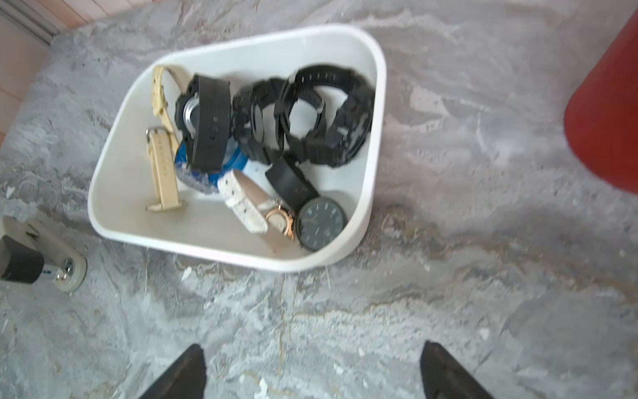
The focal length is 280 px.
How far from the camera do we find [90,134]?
40.2 centimetres

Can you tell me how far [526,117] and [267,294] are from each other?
23.3cm

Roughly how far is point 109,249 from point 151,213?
0.352 ft

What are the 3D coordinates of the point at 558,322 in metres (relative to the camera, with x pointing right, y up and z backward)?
(0.139, -0.067, -0.161)

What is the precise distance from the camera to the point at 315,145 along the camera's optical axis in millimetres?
198

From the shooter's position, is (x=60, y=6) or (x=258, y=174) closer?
(x=258, y=174)

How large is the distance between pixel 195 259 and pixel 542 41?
34.0 centimetres

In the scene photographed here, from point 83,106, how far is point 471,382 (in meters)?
0.58

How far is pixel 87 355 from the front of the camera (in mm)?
278

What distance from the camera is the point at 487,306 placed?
0.574 feet

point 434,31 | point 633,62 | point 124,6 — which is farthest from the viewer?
point 124,6

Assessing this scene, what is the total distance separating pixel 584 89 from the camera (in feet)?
0.55

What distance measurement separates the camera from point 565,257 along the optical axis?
169mm

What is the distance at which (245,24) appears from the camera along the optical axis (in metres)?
0.36

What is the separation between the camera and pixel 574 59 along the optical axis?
20.2 cm

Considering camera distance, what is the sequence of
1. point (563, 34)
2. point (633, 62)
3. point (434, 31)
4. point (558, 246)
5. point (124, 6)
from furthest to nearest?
point (124, 6)
point (434, 31)
point (563, 34)
point (558, 246)
point (633, 62)

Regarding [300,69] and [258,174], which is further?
[258,174]

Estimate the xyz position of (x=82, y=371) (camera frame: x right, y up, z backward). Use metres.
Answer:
(-0.237, -0.161, -0.273)

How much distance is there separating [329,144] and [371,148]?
42 millimetres

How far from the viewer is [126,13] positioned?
0.49 metres

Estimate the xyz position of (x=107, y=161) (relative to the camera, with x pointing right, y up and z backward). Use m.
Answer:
(-0.193, 0.032, -0.250)

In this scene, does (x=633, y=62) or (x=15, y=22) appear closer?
(x=633, y=62)

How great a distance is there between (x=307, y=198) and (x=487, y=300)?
0.452ft
